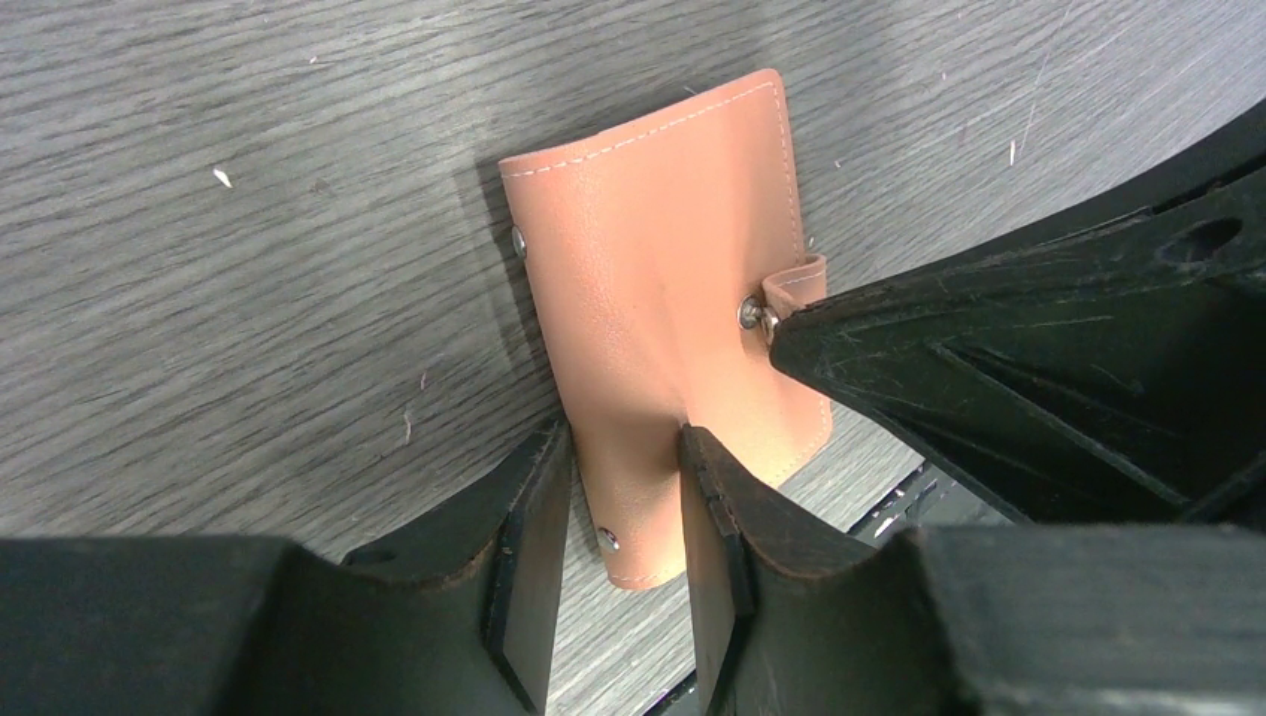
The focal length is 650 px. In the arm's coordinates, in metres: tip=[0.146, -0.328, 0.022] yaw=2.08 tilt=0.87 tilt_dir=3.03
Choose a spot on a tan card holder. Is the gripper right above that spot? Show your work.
Tan card holder: at (657, 205)
Spot straight below the gripper: (619, 439)
Offset right in the picture ≈ 0.002 m
Offset up in the picture ≈ 0.051 m
Picture right, in the arm's axes = (cos(yaw), sin(yaw)) = (cos(2.08), sin(2.08)) = (-0.487, 0.873)
Picture up, in the arm's axes = (-sin(yaw), cos(yaw)) = (-0.873, -0.487)
Move = offset right × picture right + offset up × picture up = 0.002 × (-0.487, 0.873) + 0.051 × (-0.873, -0.487) = (-0.045, -0.023) m
New position = tip + move = (0.146, -0.328) + (-0.045, -0.023) = (0.101, -0.351) m
Length of the move = √((-0.045)² + (-0.023)²) = 0.051 m
Lined up (within 0.02 m)? 0.051 ≥ 0.02, so no
